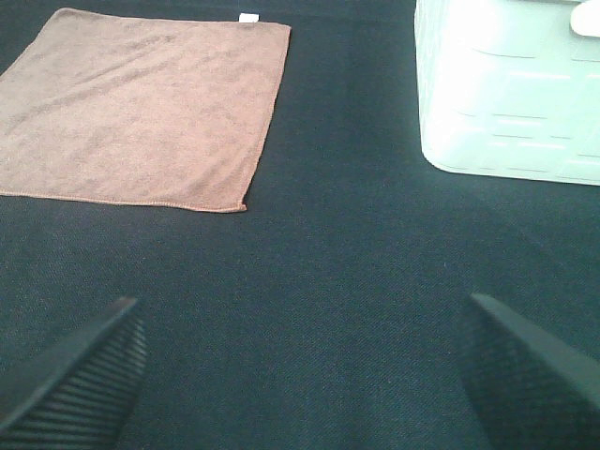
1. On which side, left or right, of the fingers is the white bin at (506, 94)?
right
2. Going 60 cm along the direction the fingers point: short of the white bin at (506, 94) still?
no
